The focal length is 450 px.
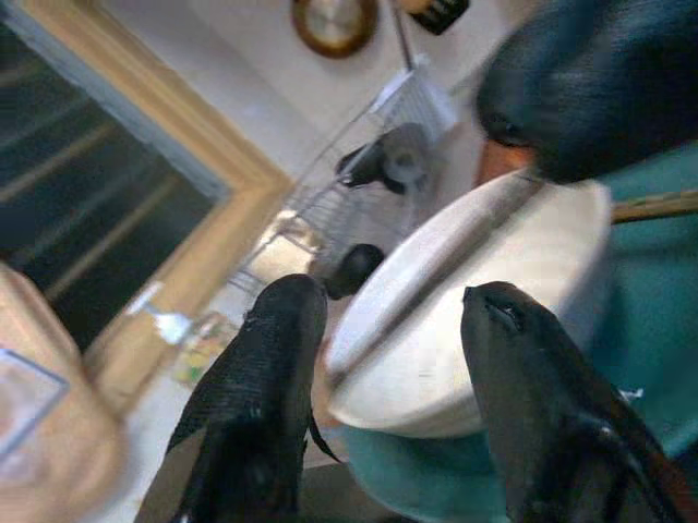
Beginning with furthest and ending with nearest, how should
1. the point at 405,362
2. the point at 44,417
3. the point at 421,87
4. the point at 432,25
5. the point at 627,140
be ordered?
the point at 432,25 → the point at 421,87 → the point at 44,417 → the point at 405,362 → the point at 627,140

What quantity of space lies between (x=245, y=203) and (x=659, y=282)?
61.8 cm

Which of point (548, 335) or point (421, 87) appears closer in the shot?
point (548, 335)

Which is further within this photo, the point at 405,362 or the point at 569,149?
the point at 405,362

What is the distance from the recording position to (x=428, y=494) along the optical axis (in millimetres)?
185

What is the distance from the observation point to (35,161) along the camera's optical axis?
602mm

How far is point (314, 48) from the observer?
0.760 metres

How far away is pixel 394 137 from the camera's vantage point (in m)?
0.534

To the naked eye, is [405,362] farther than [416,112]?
No

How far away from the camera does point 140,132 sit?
699 millimetres

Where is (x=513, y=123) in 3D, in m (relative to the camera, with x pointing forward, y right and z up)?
(0.084, 0.031, 0.027)

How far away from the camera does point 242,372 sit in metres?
0.064

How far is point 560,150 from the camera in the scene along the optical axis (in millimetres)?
70

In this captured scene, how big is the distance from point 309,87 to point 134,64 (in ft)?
0.989

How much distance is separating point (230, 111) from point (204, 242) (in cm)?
24.5

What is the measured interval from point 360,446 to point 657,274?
0.166 m

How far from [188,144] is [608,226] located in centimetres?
69.3

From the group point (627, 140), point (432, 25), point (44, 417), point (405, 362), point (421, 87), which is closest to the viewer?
point (627, 140)

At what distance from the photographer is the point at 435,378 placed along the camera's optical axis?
23.8 centimetres

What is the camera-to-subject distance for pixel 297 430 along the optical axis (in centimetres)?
6.9

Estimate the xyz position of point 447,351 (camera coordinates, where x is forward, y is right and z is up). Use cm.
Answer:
(24.9, 5.4, -4.8)

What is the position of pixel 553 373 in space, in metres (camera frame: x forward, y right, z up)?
(0.065, 0.030, -0.016)

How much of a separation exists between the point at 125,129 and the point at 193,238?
0.208 meters
